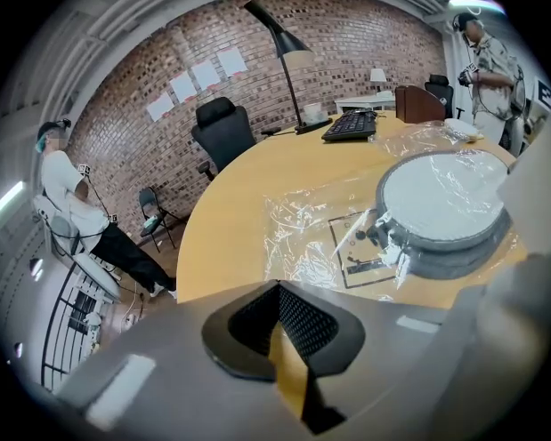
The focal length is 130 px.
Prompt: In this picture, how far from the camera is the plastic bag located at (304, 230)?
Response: 14.3 centimetres

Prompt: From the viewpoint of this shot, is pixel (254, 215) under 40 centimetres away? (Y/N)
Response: Y

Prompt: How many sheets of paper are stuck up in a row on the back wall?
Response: There are four sheets of paper on the wall.

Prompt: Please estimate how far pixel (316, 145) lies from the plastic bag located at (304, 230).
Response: 27.3 centimetres

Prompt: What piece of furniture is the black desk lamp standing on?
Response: The black desk lamp is standing on the table with the light wood-coloured top.

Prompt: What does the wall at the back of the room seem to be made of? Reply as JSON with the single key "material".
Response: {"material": "brick"}

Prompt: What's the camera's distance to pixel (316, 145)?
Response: 30.8 centimetres

